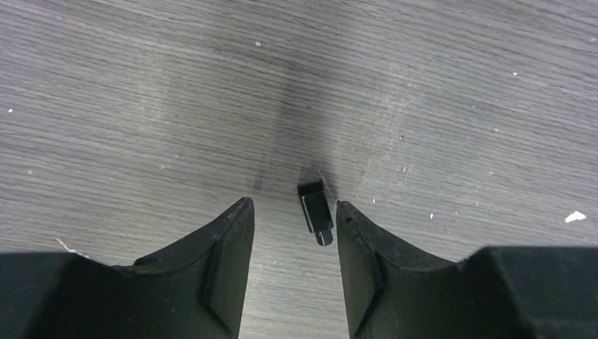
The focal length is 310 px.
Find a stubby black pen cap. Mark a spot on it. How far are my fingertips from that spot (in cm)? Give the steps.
Where the fingertips would meet: pixel (293, 208), depth ≈ 14.9 cm
Stubby black pen cap: pixel (314, 212), depth ≈ 15.3 cm
Ahead = object depth - fingertip depth = 15.3 - 14.9 = 0.4 cm
Right of the fingertips ≈ 1.0 cm
Down from the fingertips ≈ 0.3 cm
Distance = sqrt(ahead^2 + right^2 + down^2) = sqrt(0.4^2 + 1.0^2 + 0.3^2) = 1.1 cm
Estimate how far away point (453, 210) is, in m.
0.164
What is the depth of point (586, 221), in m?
0.171
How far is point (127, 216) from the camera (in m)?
0.159
